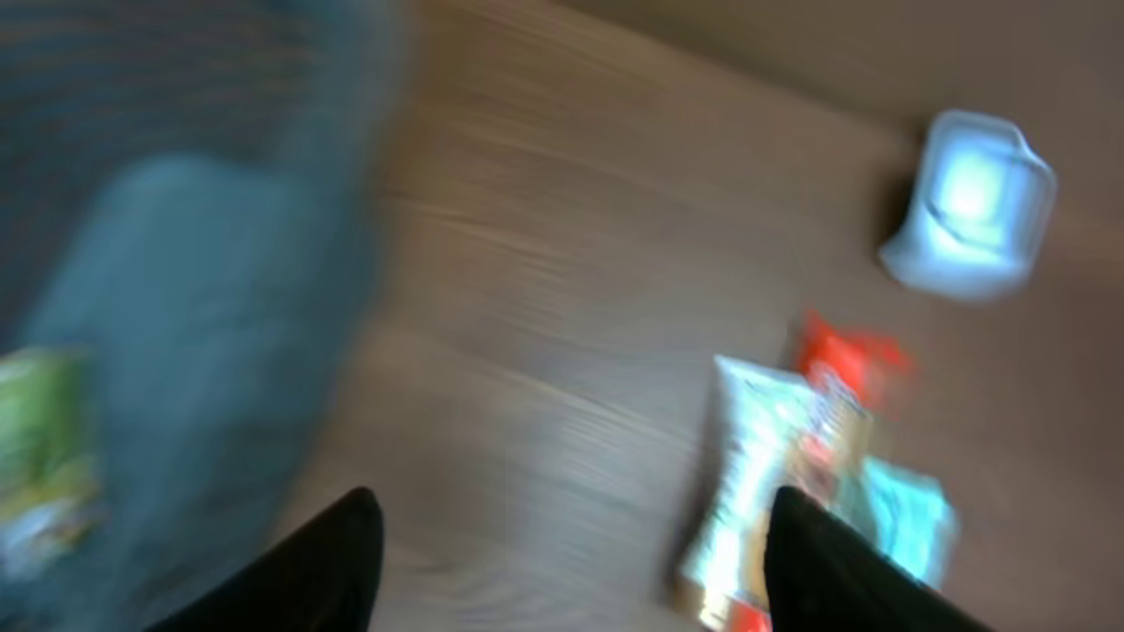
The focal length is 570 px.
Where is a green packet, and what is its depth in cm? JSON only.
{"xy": [48, 481], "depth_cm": 39.4}
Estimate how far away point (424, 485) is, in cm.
46.7
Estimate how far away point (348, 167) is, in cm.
52.1
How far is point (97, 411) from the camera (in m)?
0.425
